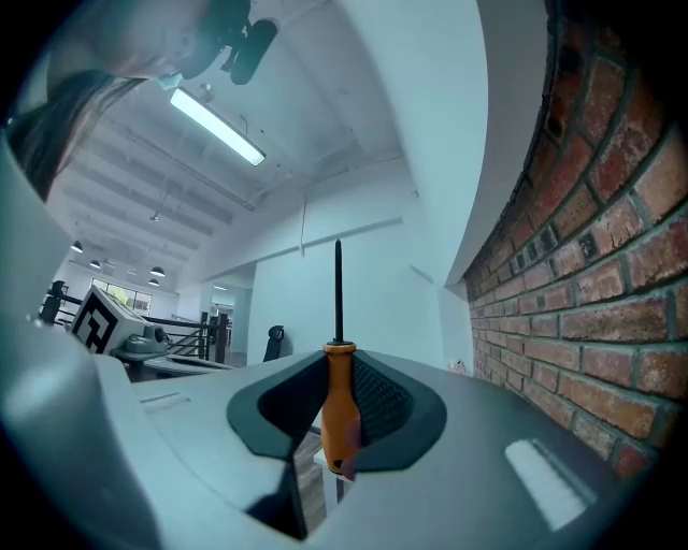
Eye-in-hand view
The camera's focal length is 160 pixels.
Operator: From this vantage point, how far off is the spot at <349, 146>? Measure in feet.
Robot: 6.2 feet
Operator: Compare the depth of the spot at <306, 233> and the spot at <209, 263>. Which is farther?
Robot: the spot at <209, 263>
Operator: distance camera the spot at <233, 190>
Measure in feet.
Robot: 8.3 feet
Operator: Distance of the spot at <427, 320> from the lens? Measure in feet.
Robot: 3.8 feet
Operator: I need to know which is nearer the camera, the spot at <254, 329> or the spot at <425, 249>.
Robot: the spot at <425, 249>
